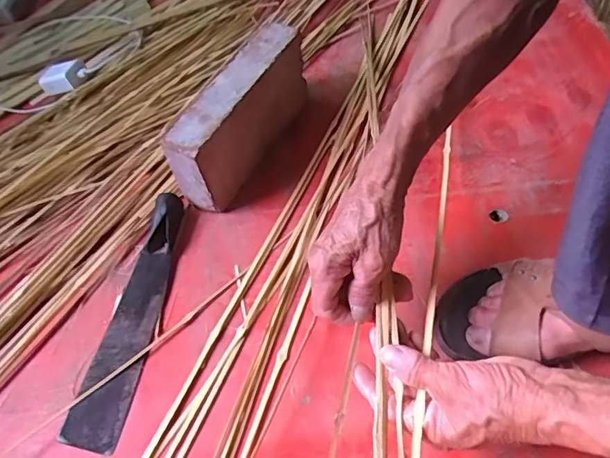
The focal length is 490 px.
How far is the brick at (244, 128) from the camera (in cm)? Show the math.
Edges: (298, 33), (180, 189)
Physical size across the view: about 23.6 cm
Size in pixels = sqrt((298 - 180)^2 + (189 - 33)^2) = 196 px
Distance from the camera = focal length * physical size / size in pixels = 490 * 23.6 / 196 = 59.0 cm
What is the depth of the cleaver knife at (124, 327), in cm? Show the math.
Edges: (182, 202), (79, 448)
Physical size across the view: about 27.8 cm
Size in pixels = sqrt((182 - 79)^2 + (448 - 202)^2) = 267 px
Distance from the camera = focal length * physical size / size in pixels = 490 * 27.8 / 267 = 51.0 cm
